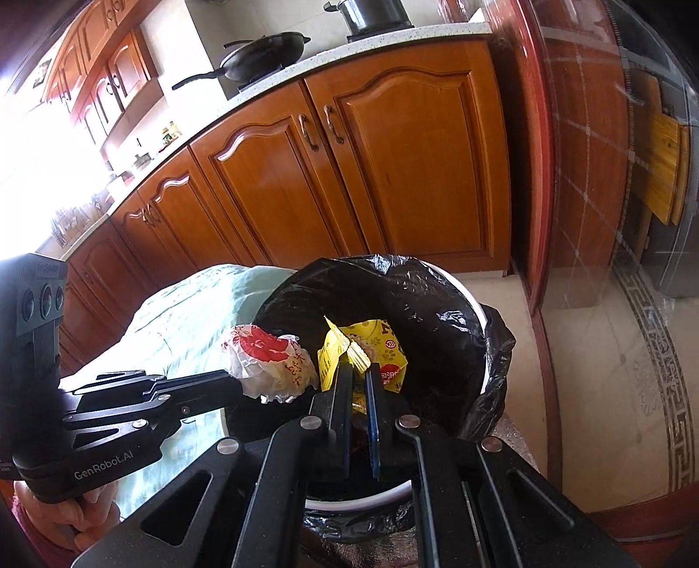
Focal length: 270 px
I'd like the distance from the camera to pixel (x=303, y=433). 7.3 centimeters or so.
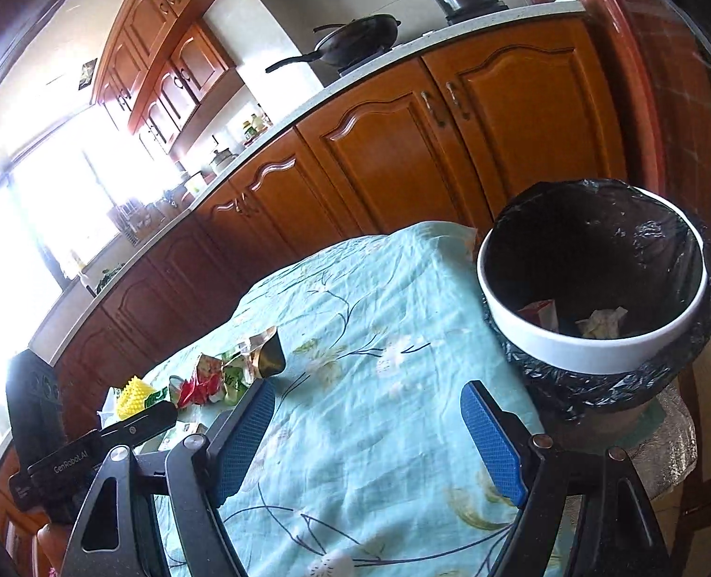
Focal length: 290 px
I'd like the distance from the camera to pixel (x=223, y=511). 18.0 centimeters or so.
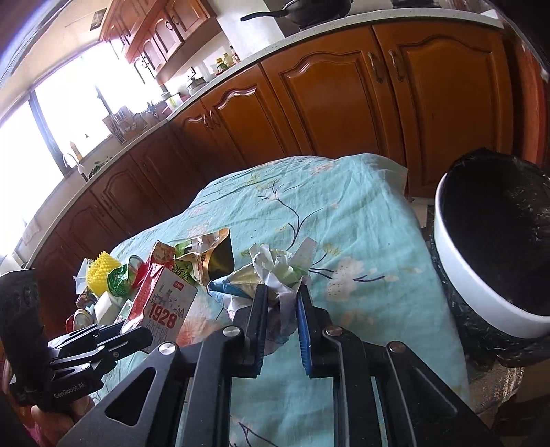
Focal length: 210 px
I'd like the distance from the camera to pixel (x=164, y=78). 143.4 centimeters or so.
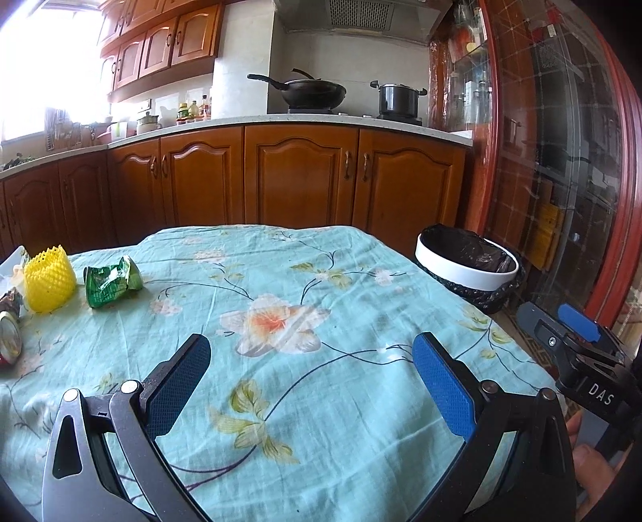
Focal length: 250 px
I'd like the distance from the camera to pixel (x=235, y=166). 95.5 centimeters or so.
